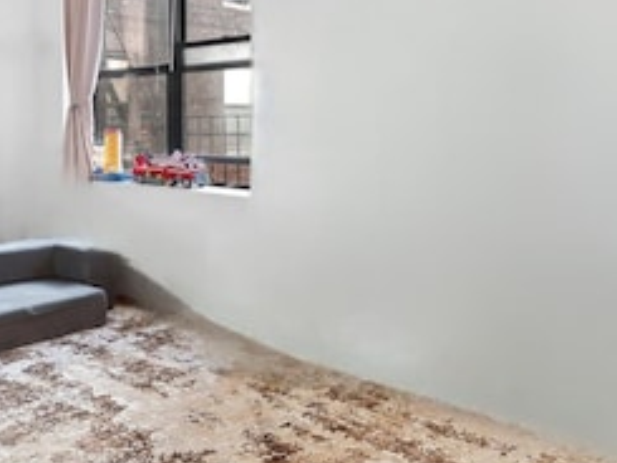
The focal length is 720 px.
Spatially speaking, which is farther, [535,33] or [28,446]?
[535,33]

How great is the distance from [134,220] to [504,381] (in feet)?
7.71

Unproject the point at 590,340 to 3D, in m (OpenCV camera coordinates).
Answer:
(1.00, 0.39, 3.16)

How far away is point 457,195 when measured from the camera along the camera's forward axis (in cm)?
338

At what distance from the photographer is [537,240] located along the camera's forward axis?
322 centimetres

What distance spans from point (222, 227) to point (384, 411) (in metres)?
1.41

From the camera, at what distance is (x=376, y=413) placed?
10.7 ft

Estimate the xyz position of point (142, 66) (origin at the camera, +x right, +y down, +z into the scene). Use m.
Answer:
(-1.13, -1.13, 4.71)

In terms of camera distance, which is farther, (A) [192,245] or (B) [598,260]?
(A) [192,245]

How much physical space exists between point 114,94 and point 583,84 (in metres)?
2.98

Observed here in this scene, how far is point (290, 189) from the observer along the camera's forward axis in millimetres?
3866

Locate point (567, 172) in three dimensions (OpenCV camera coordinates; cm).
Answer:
(94, -25, 313)

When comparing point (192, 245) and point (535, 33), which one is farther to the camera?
point (192, 245)

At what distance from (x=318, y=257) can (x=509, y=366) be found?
38.2 inches

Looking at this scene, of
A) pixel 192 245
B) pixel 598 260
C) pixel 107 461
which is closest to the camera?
pixel 107 461

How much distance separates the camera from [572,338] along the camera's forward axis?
319 cm

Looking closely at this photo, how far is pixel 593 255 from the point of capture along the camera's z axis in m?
3.12

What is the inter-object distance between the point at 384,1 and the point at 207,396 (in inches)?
78.0

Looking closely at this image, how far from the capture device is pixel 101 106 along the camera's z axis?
4903 millimetres

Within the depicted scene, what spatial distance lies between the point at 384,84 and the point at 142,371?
1783 mm

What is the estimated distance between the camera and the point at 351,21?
11.7ft

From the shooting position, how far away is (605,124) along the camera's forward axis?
303cm

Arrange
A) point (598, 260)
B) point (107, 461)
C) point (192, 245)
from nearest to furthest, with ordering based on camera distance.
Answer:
point (107, 461) → point (598, 260) → point (192, 245)
